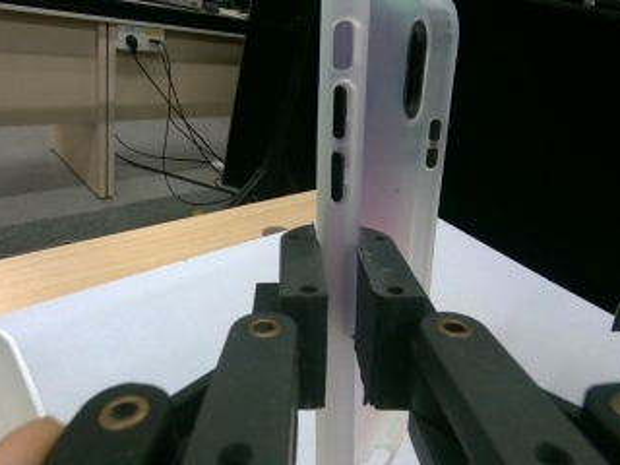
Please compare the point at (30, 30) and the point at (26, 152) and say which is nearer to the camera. point at (30, 30)
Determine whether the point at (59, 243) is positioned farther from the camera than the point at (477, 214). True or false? True
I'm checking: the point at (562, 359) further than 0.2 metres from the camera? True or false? True
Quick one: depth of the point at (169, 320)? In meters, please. 0.345
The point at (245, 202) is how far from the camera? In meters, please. 1.588
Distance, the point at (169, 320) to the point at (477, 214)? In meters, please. 0.944
